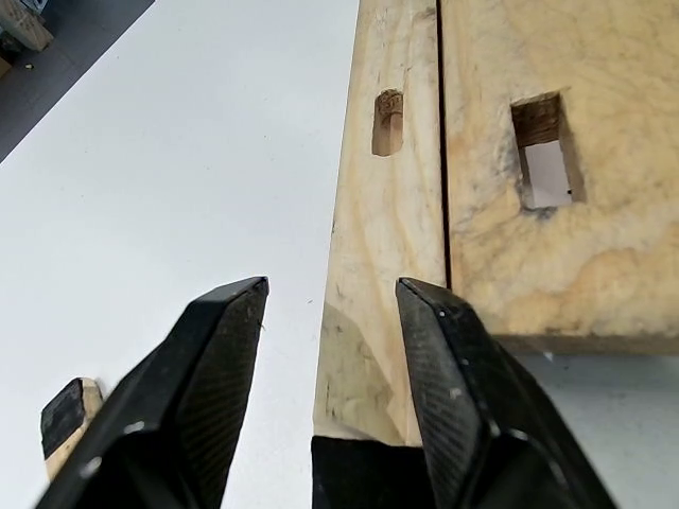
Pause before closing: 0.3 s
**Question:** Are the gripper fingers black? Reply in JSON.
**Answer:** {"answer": "yes"}

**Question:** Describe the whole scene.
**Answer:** A light wooden bar with a rounded slot lies on a white surface beside a wooden board with a rectangular hole. Two black gripper fingers reach in from the bottom, and a small wooden piece with a black end is at the lower left. Dark floor shows in the top left corner.

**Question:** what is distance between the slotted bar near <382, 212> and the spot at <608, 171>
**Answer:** About 6.2 centimeters.

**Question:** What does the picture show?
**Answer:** A black gripper is over a white surface, near a wooden bar with a slot and a wooden board with a rectangular hole.

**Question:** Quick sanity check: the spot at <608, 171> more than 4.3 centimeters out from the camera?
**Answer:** Yep.

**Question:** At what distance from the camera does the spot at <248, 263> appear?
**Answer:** About 14.5 centimeters.

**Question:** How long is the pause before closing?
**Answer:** 0.3 s

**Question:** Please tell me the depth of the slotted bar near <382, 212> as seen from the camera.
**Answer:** About 11.0 centimeters.

